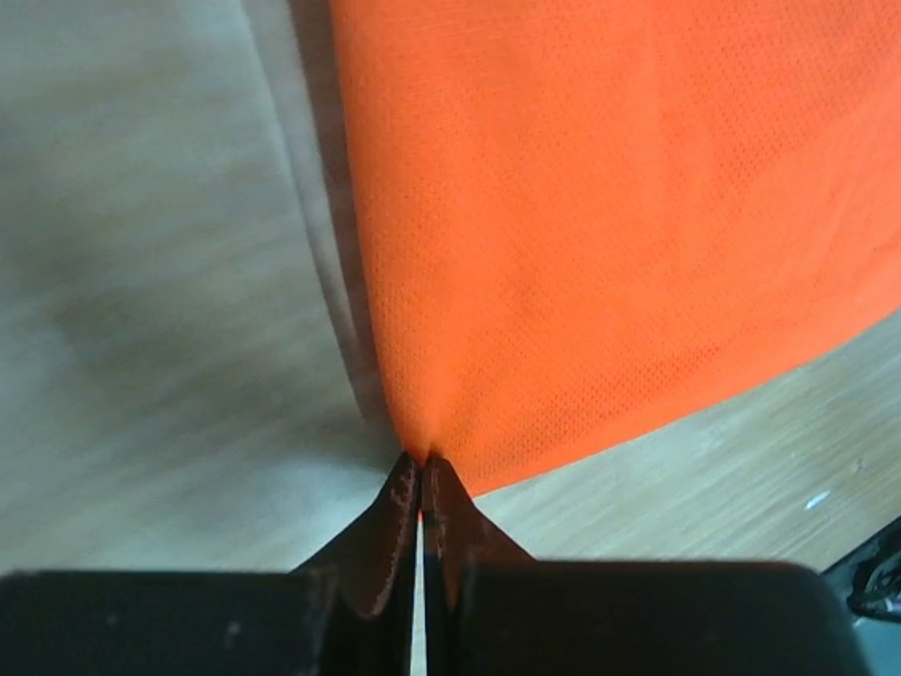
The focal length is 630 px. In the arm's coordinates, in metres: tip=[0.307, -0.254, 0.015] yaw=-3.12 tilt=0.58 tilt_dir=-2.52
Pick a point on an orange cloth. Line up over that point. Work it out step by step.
Orange cloth: at (633, 206)
Going straight down, the gripper lands at: (417, 456)
Error right in the picture ≈ 0.052 m
Error up in the picture ≈ 0.054 m
Picture right, in the arm's axes = (cos(yaw), sin(yaw)) = (cos(-3.12), sin(-3.12)) = (-1.000, -0.022)
Picture up, in the arm's axes = (-sin(yaw), cos(yaw)) = (0.022, -1.000)
Move = error right × picture right + error up × picture up = 0.052 × (-1.000, -0.022) + 0.054 × (0.022, -1.000) = (-0.051, -0.055) m
Goal = tip + move = (0.307, -0.254) + (-0.051, -0.055) = (0.256, -0.309) m
Distance to move = √((-0.051)² + (-0.055)²) = 0.075 m
Lined up already (within 0.02 m)? 0.075 ≥ 0.02, so no
